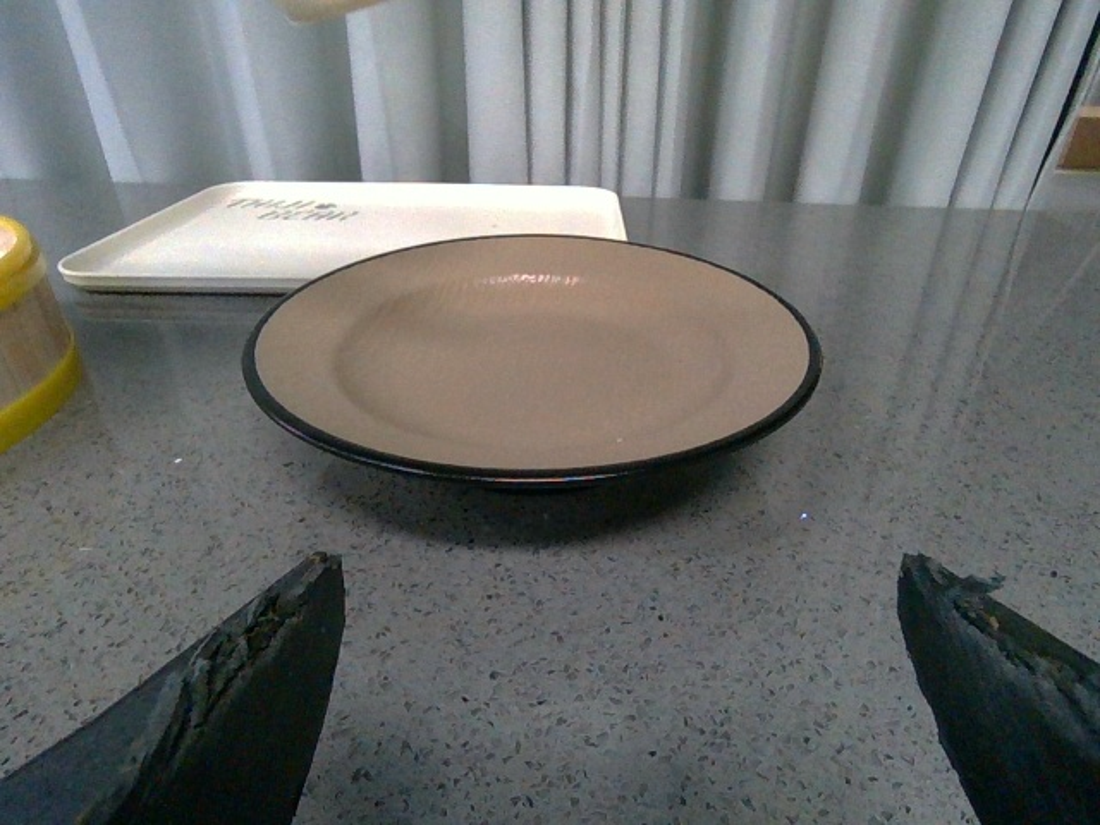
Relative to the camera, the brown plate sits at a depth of 320 mm.
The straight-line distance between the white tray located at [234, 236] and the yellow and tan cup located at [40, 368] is 275 mm.
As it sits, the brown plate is 52 mm tall.
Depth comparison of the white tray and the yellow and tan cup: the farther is the white tray.
